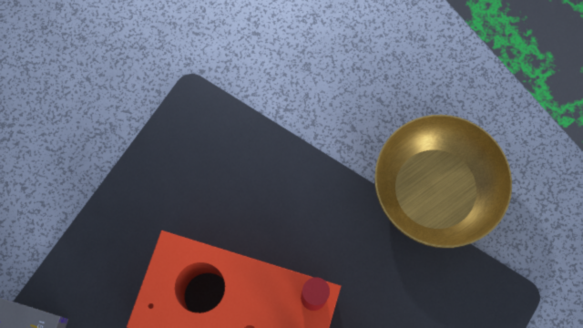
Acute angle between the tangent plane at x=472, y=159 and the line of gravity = 48 degrees
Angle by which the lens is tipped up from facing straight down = 16 degrees
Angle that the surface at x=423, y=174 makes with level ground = 0 degrees
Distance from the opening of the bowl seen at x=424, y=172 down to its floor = 34 mm
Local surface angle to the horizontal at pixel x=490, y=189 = 47 degrees
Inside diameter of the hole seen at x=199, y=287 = 41 mm
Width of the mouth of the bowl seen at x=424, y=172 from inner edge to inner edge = 118 mm
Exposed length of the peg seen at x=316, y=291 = 48 mm
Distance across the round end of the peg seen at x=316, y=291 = 21 mm
